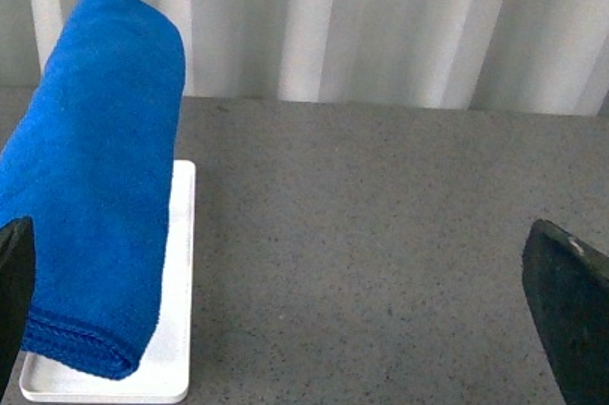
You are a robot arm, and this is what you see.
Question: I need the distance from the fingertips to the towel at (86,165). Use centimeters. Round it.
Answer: 21 centimetres.

